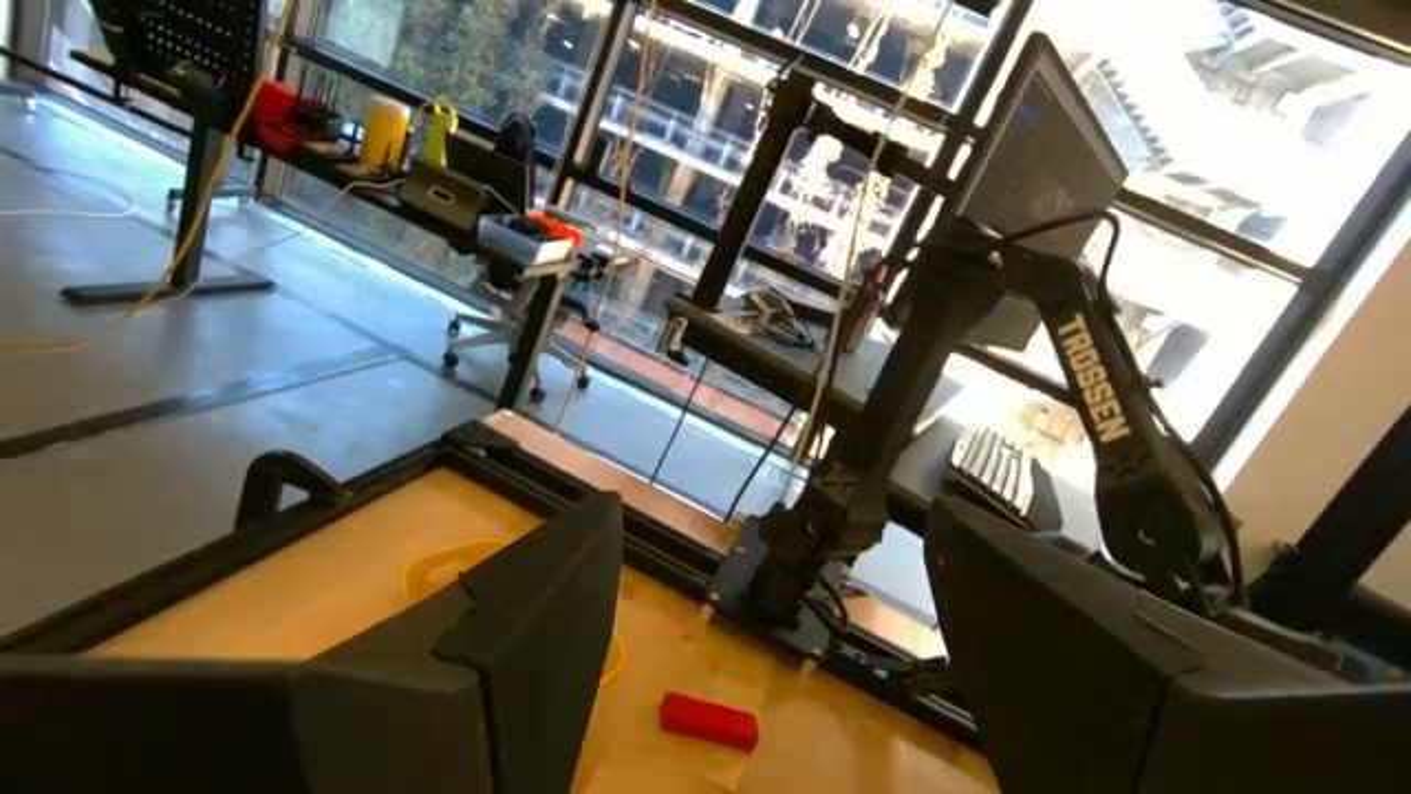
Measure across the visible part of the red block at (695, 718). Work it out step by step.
Real span ≈ 7.7 cm
Edges: (659, 708), (757, 735)
Span in pixels = √((757 - 659)² + (735 - 708)²) = 102 px
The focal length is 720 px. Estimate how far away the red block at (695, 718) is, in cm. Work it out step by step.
Depth = focal length · real span / span in pixels = 720 · 7.7 / 102 = 54.4 cm
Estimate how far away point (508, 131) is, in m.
2.59
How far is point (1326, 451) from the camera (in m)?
2.67
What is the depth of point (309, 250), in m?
3.54
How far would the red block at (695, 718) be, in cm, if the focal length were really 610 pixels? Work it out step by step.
Depth = focal length · real span / span in pixels = 610 · 7.7 / 102 = 46.0 cm
